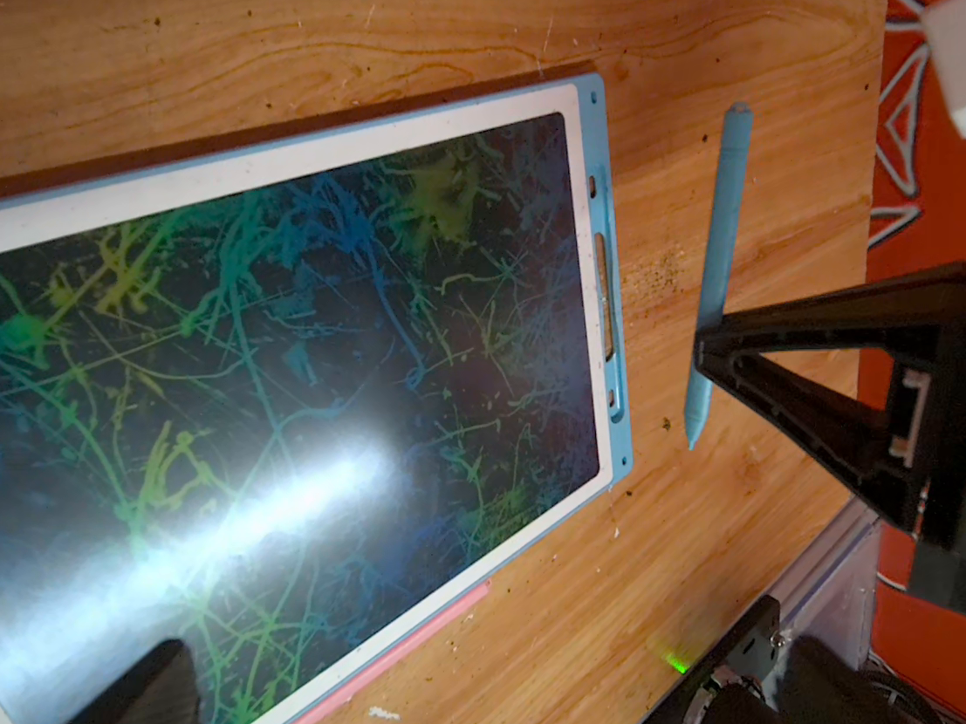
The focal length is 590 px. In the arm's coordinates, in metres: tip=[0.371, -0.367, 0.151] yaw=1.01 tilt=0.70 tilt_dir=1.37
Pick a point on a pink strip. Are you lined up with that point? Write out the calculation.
Pink strip: pixel (475, 595)
Spot straight below the gripper: (248, 431)
Offset right in the picture ≈ 0.093 m
Offset up in the picture ≈ -0.099 m
Picture right, in the arm's axes = (cos(yaw), sin(yaw)) = (cos(1.01), sin(1.01)) = (0.532, 0.847)
Picture up, in the arm's axes = (-sin(yaw), cos(yaw)) = (-0.847, 0.532)
Move = offset right × picture right + offset up × picture up = 0.093 × (0.532, 0.847) + (-0.099) × (-0.847, 0.532) = (0.133, 0.026) m
Target = tip + move = (0.371, -0.367) + (0.133, 0.026) = (0.504, -0.341) m
Length of the move = √(0.133² + 0.026²) = 0.136 m
Lined up (within 0.02 m)? 0.136 ≥ 0.02, so no
